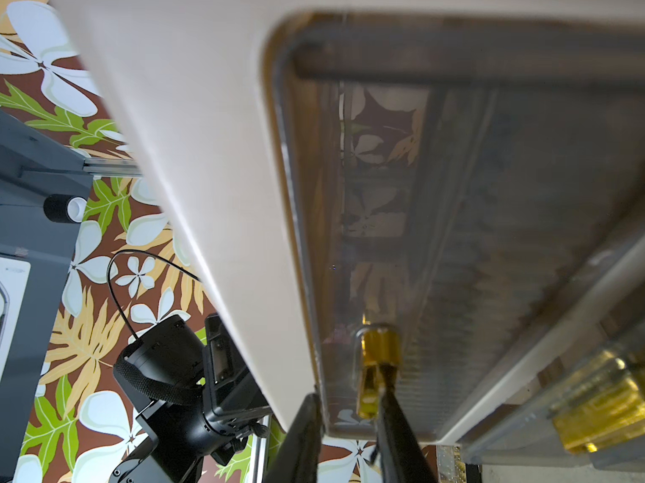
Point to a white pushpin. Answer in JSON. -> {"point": null}
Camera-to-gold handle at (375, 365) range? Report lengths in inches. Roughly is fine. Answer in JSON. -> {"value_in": 3}
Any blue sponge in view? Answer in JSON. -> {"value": false}
